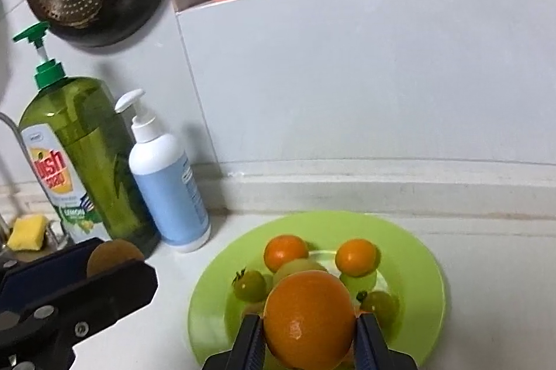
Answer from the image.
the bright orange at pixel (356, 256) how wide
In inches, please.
1.6
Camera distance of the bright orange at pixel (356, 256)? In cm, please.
31.1
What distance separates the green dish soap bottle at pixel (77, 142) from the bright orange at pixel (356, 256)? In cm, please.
28.6
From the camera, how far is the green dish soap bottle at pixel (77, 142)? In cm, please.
29.0
